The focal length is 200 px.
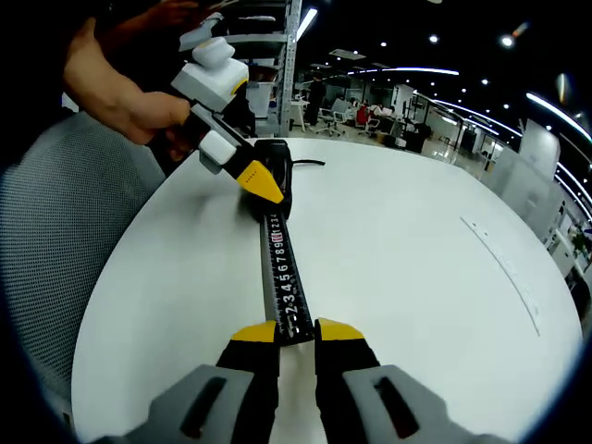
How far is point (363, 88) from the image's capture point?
4.642m

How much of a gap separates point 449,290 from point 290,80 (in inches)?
41.57

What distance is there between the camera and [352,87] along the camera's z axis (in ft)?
15.341

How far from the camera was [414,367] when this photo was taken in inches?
4.09

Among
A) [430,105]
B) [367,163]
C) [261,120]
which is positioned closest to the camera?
[367,163]

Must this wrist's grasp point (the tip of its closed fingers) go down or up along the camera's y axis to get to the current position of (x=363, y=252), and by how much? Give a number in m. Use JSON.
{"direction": "up", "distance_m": 0.036}

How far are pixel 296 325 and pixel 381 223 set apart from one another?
191 mm

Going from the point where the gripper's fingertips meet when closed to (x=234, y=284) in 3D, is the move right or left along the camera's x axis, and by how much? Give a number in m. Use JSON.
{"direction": "left", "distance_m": 0.061}

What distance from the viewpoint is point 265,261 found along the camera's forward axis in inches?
7.07

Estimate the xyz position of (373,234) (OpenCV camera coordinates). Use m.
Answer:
(0.090, 0.008, 0.230)

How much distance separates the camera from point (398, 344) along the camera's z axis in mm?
122

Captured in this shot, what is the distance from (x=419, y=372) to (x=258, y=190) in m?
0.221

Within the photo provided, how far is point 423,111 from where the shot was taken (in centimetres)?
388.3

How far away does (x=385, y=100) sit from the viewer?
4563 millimetres

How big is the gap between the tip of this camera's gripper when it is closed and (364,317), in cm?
5.4

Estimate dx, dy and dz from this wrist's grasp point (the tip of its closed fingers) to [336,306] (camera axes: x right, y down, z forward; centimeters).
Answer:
(2.6, 0.3, 2.5)

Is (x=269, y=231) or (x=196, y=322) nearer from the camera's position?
(x=196, y=322)

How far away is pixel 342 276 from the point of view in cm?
17.7

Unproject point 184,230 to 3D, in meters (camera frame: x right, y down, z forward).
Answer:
(-0.138, 0.003, 0.205)

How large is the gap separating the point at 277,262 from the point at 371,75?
665.7 cm

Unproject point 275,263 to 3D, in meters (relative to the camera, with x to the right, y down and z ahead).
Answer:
(-0.021, 0.029, 0.162)

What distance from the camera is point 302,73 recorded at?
4.356 metres

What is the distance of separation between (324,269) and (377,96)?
646.8 centimetres

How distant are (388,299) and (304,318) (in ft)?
0.294

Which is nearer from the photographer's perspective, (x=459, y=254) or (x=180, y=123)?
(x=180, y=123)

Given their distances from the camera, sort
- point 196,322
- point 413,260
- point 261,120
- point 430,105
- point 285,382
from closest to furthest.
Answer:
point 285,382
point 196,322
point 413,260
point 261,120
point 430,105

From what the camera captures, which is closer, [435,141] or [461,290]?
[461,290]
